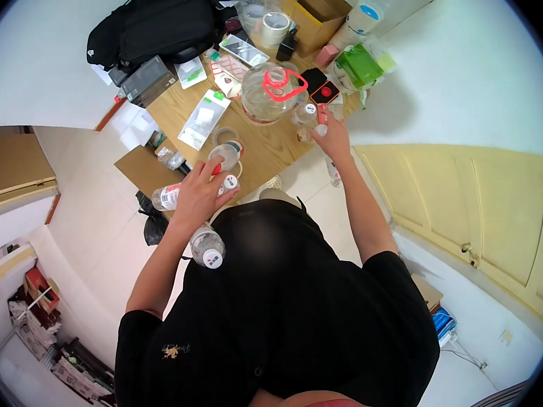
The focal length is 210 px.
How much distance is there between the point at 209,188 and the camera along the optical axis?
368 millimetres

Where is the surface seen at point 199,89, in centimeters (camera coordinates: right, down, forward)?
(-27.0, -44.3, 67.7)

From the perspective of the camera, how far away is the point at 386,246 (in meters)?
0.383

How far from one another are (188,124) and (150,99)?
0.227m

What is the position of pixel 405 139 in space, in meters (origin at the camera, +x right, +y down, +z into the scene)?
(0.711, -0.338, 0.895)

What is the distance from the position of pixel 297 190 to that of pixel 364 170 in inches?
25.10

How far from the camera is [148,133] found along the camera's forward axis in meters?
1.060

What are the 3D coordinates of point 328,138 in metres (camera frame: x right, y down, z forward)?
(0.154, -0.173, 0.521)

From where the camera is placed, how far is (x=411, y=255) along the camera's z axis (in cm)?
147.5

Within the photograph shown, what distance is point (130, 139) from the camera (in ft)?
3.801

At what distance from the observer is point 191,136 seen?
2.237 ft

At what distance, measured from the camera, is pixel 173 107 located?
2.194 ft

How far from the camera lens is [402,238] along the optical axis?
1.587 m

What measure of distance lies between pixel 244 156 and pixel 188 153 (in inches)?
8.39

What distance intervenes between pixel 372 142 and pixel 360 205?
995mm

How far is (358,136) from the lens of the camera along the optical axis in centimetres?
130.5

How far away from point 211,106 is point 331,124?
1.411ft
